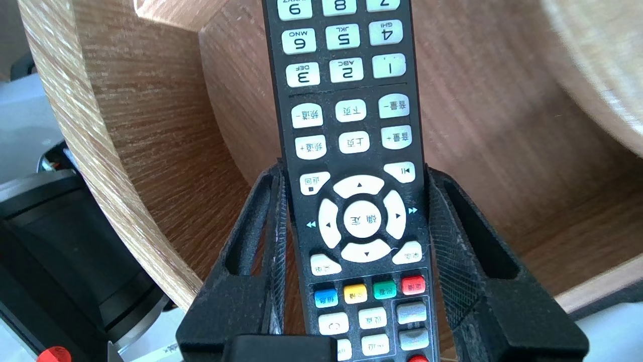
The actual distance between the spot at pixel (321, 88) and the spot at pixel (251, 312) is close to 7.0 cm.
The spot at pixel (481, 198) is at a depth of 22.5 cm.
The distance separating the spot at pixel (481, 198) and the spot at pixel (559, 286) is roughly 6.9 cm.
